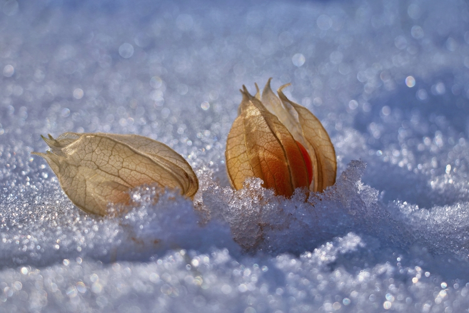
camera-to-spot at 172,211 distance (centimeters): 15.9
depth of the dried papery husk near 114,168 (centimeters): 16.2
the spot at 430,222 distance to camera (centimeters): 18.2
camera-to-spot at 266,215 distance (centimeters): 16.6
